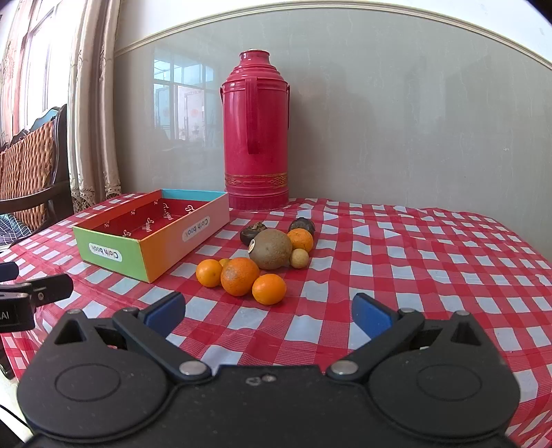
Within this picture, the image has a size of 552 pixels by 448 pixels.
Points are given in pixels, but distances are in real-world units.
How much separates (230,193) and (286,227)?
17.1cm

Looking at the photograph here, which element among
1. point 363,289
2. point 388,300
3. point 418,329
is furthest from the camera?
point 363,289

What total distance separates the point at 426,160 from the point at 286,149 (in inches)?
13.69

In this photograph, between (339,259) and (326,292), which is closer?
(326,292)

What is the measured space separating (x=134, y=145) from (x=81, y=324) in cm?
85.0

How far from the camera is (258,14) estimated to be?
1.644 ft

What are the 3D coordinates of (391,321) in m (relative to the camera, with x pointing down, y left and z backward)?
(0.034, -0.048, -0.089)

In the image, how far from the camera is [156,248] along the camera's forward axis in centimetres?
28.6

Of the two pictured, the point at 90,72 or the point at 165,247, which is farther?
the point at 90,72

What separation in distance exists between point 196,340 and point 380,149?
0.568 m

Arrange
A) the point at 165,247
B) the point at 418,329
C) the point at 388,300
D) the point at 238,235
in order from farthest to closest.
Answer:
the point at 238,235
the point at 165,247
the point at 388,300
the point at 418,329

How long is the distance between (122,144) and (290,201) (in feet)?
2.076

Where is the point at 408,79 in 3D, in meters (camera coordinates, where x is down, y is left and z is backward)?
(-0.372, -0.337, -0.470)

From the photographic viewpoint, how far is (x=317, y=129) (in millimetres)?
584

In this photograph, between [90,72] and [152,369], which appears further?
[90,72]

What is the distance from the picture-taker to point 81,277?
283 millimetres

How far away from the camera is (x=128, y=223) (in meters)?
0.424

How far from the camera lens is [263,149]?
1.628 feet

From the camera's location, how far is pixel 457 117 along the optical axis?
46.2cm

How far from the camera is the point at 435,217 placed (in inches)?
19.07

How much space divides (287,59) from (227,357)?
0.646 m

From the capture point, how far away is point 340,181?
24.15 inches

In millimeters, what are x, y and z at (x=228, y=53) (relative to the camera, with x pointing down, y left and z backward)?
(-488, 110, -566)
